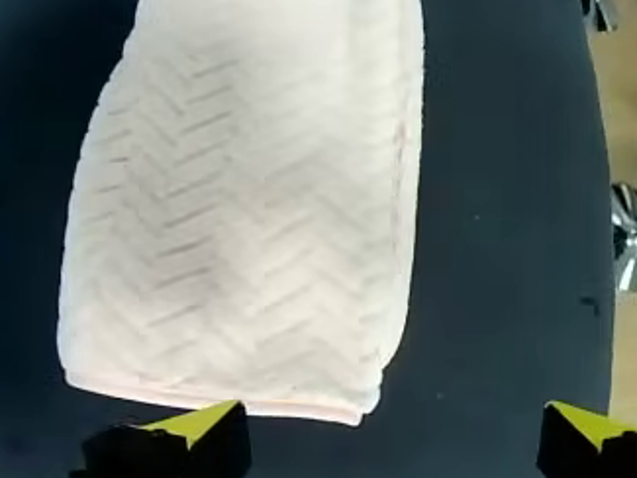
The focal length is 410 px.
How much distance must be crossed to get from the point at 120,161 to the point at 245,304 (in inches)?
3.98

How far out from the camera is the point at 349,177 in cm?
20.8

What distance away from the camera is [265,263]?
19.8 cm

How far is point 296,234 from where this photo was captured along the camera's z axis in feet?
0.663

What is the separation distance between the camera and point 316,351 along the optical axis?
18.8 cm

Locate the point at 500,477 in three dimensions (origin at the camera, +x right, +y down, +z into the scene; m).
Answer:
(0.111, 0.153, 0.214)

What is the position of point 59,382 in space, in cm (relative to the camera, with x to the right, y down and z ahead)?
(-16.6, 8.3, 21.0)

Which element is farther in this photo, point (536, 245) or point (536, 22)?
point (536, 22)

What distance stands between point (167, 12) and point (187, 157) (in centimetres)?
10.3

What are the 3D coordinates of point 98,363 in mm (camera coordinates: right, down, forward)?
(-104, 53, 165)

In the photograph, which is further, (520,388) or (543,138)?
(543,138)

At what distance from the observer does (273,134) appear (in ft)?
0.691

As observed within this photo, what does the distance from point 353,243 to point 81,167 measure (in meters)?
0.154

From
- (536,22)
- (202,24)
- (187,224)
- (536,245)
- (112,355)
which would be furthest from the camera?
(536,22)

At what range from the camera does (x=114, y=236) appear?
0.187 meters

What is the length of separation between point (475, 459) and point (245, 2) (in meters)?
0.315

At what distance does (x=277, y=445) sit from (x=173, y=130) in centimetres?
18.0

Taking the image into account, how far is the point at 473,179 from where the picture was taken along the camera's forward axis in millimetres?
246

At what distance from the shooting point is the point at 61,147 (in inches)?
9.20

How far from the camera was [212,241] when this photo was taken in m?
0.196

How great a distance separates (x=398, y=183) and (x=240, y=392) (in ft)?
0.430

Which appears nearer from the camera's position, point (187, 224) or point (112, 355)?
point (112, 355)

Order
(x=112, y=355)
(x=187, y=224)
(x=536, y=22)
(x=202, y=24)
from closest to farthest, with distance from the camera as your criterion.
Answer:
(x=112, y=355) → (x=187, y=224) → (x=202, y=24) → (x=536, y=22)
